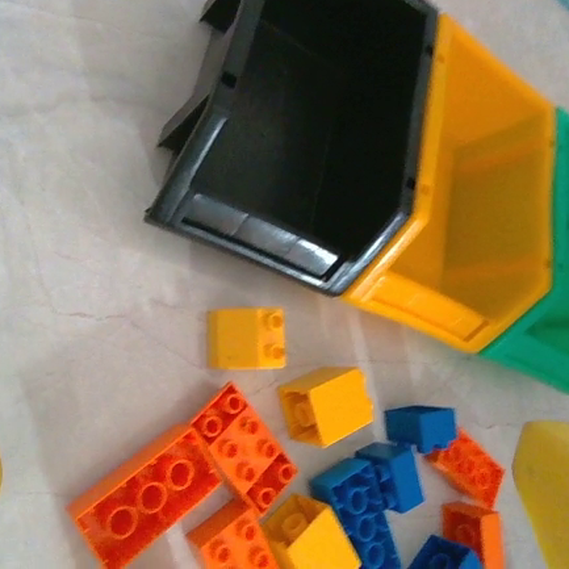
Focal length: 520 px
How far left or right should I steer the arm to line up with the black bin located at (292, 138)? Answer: right by 2.6 cm
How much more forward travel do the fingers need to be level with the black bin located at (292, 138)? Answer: 26.6 cm
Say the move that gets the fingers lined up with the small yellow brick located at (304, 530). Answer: right by 2.6 cm, down by 16.5 cm
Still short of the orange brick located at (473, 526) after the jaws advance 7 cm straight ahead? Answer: yes
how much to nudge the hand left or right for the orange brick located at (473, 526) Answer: right by 14.2 cm
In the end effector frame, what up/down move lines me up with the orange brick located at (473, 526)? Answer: down by 22.7 cm
